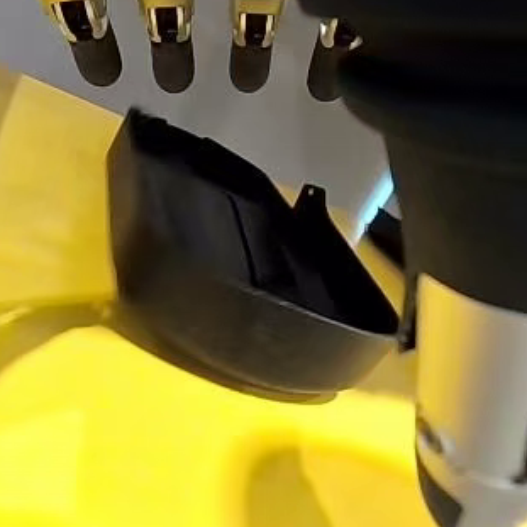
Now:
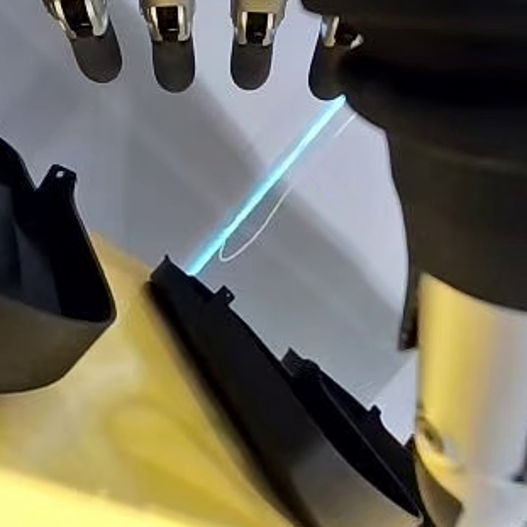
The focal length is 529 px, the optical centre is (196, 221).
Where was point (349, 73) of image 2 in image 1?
on the gripper
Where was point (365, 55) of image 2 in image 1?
on the gripper
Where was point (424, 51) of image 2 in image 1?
on the gripper
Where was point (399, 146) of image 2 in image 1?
on the gripper
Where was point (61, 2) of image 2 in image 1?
on the gripper
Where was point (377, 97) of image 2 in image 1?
on the gripper
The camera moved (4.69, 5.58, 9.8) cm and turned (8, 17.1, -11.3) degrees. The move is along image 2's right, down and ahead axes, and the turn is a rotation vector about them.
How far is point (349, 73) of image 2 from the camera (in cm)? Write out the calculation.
Same point in image 1: it moves with the camera, so can't triangulate
Depth by eye ≈ 6.8 cm
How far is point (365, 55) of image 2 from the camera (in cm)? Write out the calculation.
Same point in image 1: it moves with the camera, so can't triangulate
Depth by eye ≈ 6.6 cm
